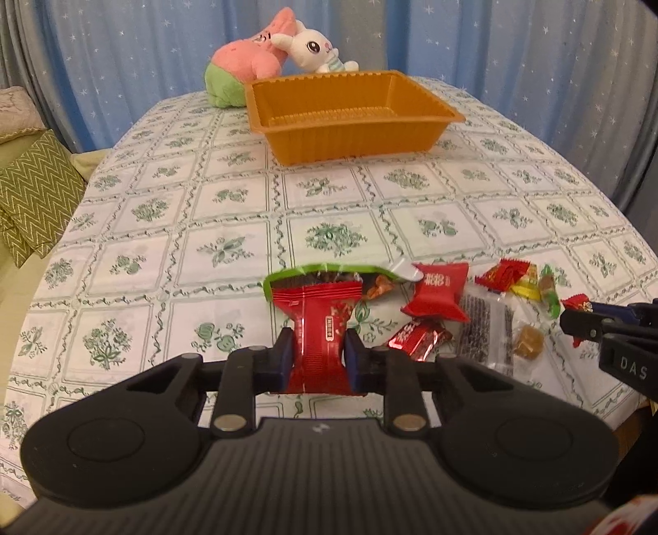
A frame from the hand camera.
In this image, the depth of the spot at 463,74 is roughly 30 inches.
The spot at 172,288 has a depth from the camera of 9 inches.
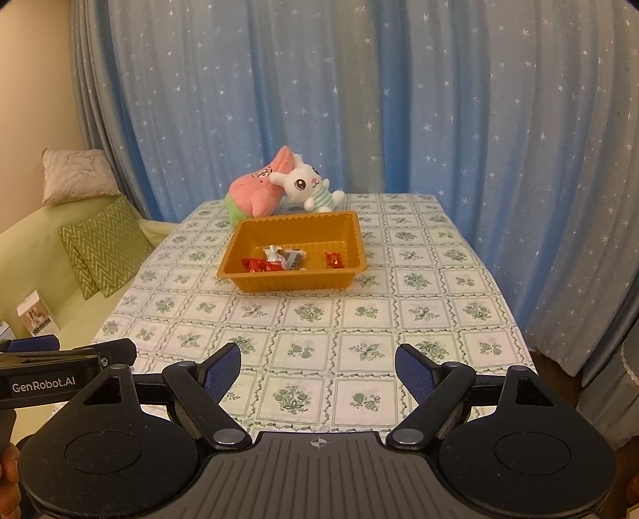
In this image, the depth of the spot at 311,13 is roughly 30 inches.
The spot at 549,264 has a depth from the camera of 37 inches.
